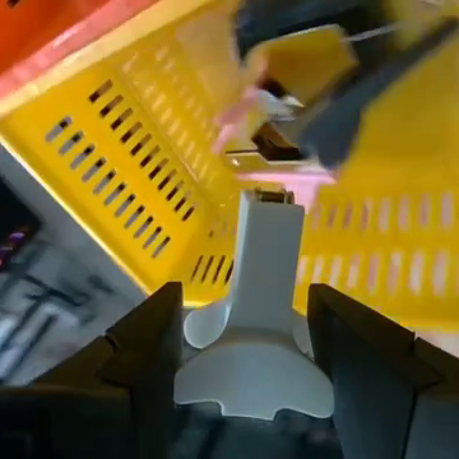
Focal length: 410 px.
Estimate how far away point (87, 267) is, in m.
2.884
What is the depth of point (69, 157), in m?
0.158
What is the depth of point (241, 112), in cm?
14.2
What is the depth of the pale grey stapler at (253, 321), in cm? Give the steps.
Actual size ≈ 4.9 cm
Opposite edges: (253, 191), (253, 417)
Size in the image = 417 - 191 = 226 px
Depth = focal length × actual size / size in the image = 410 × 4.9 / 226 = 8.9 cm
